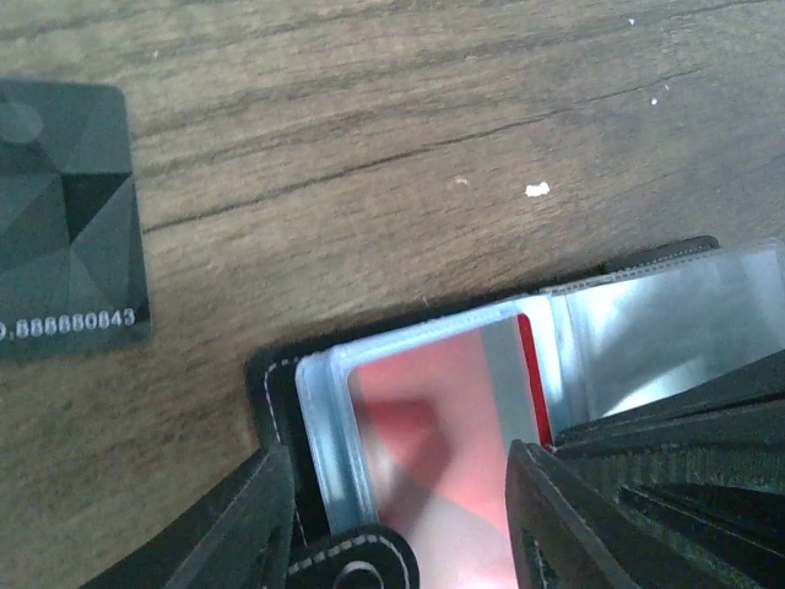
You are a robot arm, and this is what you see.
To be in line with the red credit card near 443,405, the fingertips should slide 1.0 cm right.
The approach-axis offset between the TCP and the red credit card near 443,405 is 2.1 cm.
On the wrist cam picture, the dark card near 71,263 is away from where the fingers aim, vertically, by 3.8 cm up.
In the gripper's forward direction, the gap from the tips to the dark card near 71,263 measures 1.6 cm.
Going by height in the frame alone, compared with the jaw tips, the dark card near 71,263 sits higher.
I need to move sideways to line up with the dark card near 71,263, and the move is 6.5 cm left.
